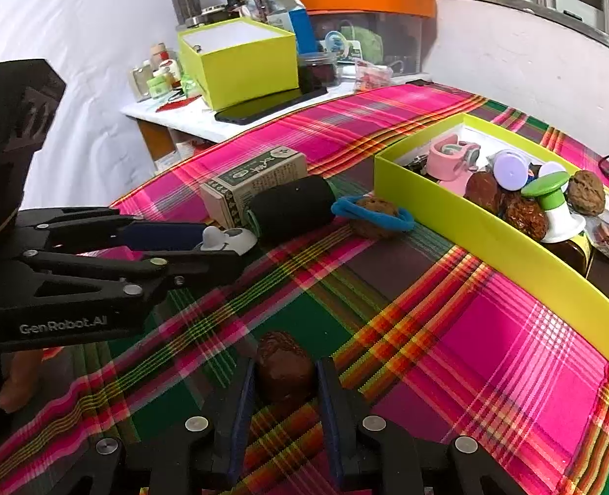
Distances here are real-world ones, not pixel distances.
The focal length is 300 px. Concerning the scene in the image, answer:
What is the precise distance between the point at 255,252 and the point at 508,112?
0.46m

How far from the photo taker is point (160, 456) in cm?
5.4

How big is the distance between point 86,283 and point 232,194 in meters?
0.11

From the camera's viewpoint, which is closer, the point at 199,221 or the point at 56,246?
the point at 56,246

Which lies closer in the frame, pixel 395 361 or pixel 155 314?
pixel 395 361

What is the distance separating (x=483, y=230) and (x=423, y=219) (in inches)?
1.73

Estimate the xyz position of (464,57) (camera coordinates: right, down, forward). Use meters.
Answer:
(0.334, -0.411, 0.476)

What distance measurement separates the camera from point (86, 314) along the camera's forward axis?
3.18 inches

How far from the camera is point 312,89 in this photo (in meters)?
0.43

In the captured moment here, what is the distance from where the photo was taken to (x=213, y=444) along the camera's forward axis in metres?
0.07

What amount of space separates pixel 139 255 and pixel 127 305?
0.13 meters

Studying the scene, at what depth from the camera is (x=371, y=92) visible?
1.369ft

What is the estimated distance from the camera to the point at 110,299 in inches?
3.37

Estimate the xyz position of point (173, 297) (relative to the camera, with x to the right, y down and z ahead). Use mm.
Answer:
(-79, 29, 168)

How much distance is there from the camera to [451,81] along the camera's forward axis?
0.53m

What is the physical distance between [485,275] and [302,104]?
33.2 cm

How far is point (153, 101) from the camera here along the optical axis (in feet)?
2.20

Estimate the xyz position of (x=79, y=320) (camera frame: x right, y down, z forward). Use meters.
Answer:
(-0.076, 0.022, 0.079)

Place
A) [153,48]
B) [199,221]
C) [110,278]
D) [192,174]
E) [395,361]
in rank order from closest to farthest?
[110,278] → [395,361] → [199,221] → [192,174] → [153,48]

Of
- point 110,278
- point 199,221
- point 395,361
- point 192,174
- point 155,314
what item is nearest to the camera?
point 110,278

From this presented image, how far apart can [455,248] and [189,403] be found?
0.17m

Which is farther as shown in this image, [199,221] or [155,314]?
[199,221]

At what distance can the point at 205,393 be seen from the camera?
123mm
